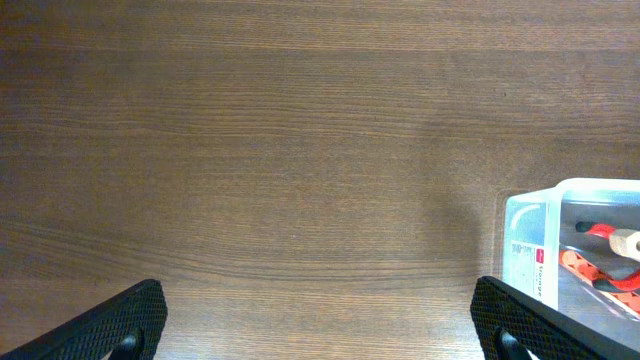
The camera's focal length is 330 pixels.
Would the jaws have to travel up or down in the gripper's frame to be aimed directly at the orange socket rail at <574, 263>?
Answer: down
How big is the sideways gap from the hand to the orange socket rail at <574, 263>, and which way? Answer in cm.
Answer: 25.9 cm to the right
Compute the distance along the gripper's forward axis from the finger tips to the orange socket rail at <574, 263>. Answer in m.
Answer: 0.188 m
